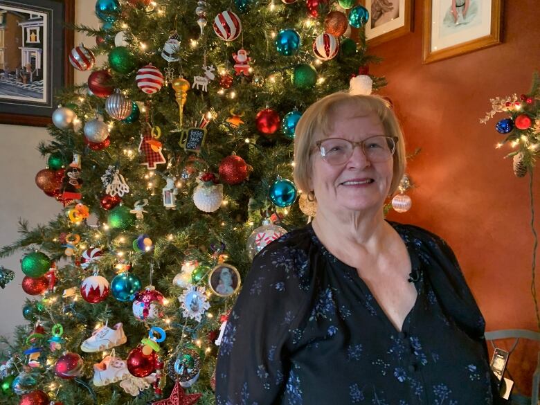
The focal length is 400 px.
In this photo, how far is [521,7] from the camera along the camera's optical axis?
5.10 ft

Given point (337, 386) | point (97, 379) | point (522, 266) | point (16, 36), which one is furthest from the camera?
point (16, 36)

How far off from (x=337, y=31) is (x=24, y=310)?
1764 millimetres

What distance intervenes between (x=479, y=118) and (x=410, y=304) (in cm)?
119

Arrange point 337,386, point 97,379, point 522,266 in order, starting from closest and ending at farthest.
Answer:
point 337,386 < point 97,379 < point 522,266

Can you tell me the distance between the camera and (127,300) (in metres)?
1.34

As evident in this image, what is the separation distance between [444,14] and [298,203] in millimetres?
1166

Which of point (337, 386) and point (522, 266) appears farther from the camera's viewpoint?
point (522, 266)

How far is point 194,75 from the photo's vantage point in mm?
1421

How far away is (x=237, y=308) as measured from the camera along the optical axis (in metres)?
0.85

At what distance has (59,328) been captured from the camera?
1431 mm

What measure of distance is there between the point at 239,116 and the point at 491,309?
134 centimetres

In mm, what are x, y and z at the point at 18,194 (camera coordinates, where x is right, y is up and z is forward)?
(-1348, 41, 2133)

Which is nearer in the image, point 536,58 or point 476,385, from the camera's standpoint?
point 476,385

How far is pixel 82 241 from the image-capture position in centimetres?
156

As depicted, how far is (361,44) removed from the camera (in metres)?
1.61

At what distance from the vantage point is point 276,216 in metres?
1.38

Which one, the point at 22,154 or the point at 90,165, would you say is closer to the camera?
the point at 90,165

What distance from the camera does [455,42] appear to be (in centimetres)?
180

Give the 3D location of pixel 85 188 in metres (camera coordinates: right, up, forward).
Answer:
(-0.72, 0.05, 1.56)

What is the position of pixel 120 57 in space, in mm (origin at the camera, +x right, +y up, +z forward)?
(-505, 488, 1342)

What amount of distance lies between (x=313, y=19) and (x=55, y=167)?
3.75ft

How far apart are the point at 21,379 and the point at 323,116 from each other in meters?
1.45
